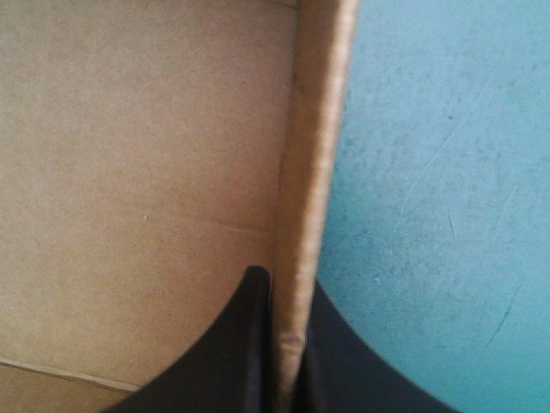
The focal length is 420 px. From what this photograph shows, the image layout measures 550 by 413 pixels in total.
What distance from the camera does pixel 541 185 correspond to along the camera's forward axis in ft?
0.703

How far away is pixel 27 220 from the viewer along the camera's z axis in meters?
0.199

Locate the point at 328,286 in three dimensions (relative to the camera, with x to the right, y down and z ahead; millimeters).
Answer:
(29, 53, 225)

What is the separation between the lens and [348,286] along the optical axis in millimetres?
224

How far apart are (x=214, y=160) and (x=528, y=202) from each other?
0.158 m

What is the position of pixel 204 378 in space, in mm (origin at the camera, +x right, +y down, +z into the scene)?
(-11, 30, 68)

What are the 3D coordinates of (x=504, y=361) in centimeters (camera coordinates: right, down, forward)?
(11.8, 9.0, 22.0)

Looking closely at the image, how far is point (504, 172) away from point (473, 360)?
0.098 meters

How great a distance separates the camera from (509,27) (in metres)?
0.212

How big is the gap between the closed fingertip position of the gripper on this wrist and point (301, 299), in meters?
0.026

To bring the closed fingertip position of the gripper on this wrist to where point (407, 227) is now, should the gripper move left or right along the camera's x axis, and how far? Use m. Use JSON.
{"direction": "right", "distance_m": 0.068}

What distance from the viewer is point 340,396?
0.207 feet

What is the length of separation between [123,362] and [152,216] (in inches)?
2.93

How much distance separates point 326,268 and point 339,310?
0.023 m

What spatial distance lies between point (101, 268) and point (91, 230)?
0.019m

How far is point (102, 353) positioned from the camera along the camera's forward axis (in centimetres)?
20.6

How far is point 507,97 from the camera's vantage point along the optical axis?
0.213 m

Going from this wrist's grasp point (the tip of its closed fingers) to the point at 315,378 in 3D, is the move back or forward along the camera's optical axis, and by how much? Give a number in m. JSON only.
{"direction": "back", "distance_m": 0.053}

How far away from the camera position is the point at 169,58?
0.591 ft

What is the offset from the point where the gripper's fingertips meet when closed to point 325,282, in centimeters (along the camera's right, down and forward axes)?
(2.6, 1.9, 10.2)

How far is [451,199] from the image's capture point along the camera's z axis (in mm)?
217

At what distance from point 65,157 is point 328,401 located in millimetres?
171
